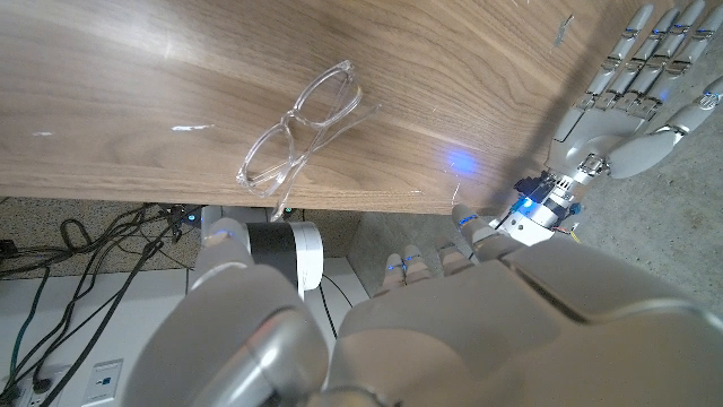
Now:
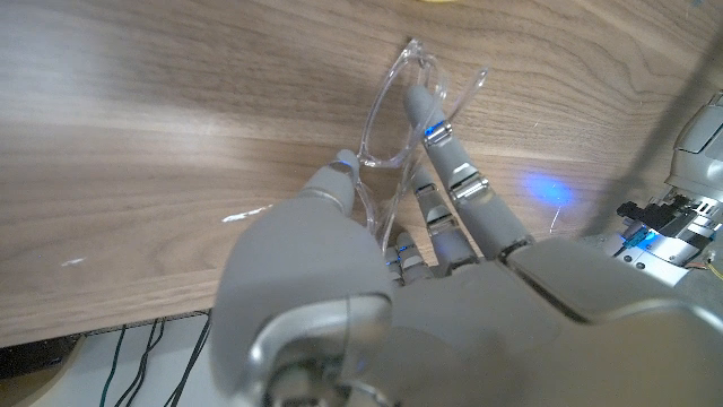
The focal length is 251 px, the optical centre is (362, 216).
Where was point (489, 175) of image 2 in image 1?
[398, 143]
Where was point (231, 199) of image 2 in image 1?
[180, 112]
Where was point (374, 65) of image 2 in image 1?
[301, 32]
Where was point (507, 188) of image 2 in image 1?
[413, 157]
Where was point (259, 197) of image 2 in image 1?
[204, 116]
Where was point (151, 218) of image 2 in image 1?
[113, 113]
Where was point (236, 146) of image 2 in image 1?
[187, 70]
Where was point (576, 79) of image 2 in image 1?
[465, 81]
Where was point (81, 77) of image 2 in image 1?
out of view
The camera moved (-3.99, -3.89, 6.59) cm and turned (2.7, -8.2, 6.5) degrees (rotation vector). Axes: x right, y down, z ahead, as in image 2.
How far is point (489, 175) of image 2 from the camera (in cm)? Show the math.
Same point in image 1: (398, 143)
Lens distortion: small
Without the rotation = (398, 143) rotated by (-2.7, 8.2, -6.5) degrees = (427, 148)
Disparity in x = 427 - 489 = -62 px
Pixels from centre = 427 - 362 = 65 px
Depth = (focal length × move right - pixels from centre × move ahead) / disparity = (251 × (-3.99) - 65 × 6.59) / (-62) = (-1001.49 - 428.35) / (-62) = -1429.84 / (-62) = 23.1 cm
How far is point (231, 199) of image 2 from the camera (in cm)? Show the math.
Same point in image 1: (180, 112)
Lens distortion: small, but non-square pixels can throw off triangulation
Depth ≈ 14.3 cm
